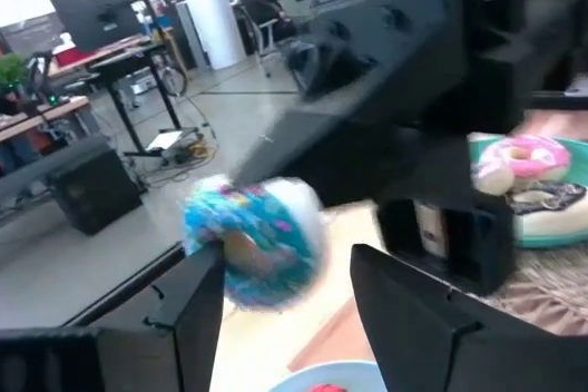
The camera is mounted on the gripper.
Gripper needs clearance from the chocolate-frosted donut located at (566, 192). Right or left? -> Left
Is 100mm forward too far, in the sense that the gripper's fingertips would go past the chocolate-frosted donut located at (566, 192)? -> Nope
